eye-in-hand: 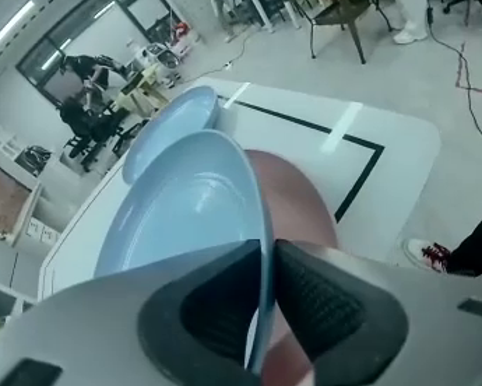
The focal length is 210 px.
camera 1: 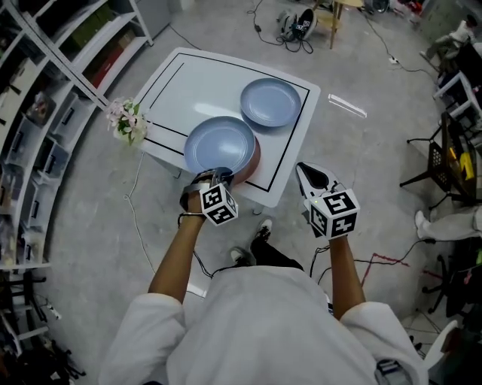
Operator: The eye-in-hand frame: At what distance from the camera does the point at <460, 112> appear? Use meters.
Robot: 0.744 m.
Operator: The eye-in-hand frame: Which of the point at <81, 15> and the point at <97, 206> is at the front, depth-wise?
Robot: The point at <97, 206>.
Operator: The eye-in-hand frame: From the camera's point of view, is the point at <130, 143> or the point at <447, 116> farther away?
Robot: The point at <130, 143>.
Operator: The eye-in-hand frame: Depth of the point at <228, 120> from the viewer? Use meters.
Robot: 0.355 m.
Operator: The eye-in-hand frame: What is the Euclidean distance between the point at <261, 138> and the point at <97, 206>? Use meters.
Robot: 0.458 m.
